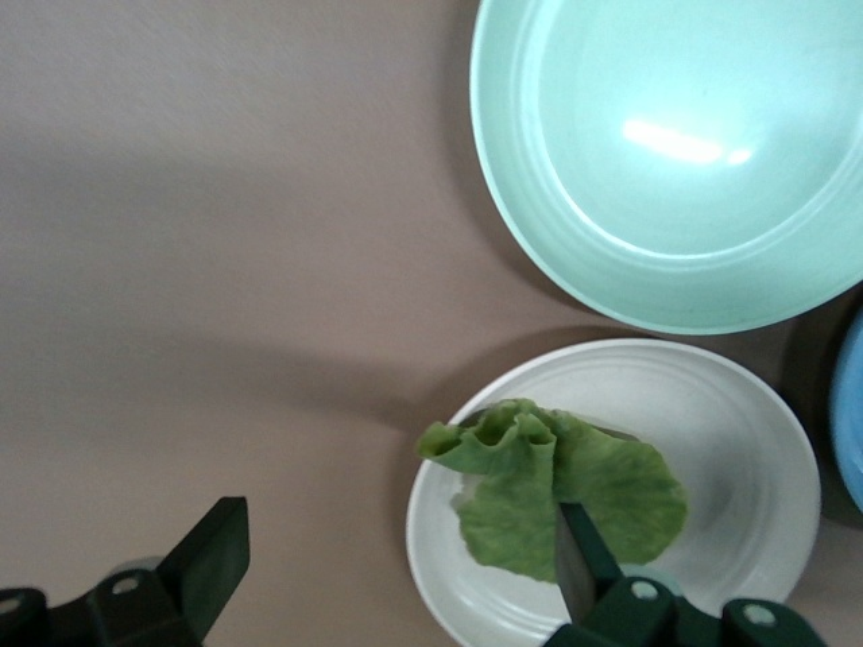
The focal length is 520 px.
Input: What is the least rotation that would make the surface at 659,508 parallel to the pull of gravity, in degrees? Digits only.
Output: 78
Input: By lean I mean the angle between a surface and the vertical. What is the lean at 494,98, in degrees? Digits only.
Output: 56
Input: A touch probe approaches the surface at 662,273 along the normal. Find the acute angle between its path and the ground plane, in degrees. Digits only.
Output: 66
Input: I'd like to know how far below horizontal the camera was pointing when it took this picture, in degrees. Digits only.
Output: 74
